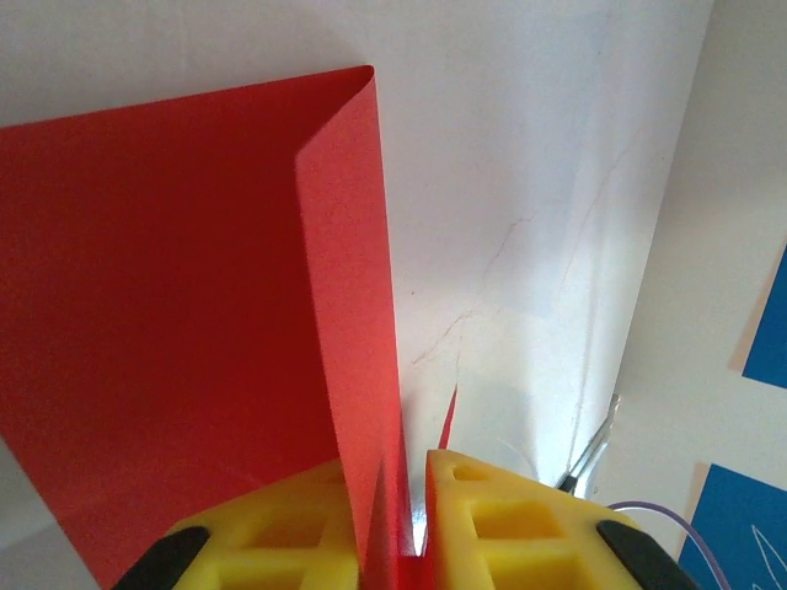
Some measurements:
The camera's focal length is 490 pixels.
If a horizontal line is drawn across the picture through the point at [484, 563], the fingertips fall above it.
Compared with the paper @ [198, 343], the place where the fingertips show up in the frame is lower.
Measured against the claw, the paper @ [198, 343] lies left.
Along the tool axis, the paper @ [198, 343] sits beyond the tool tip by 1.5 centimeters.
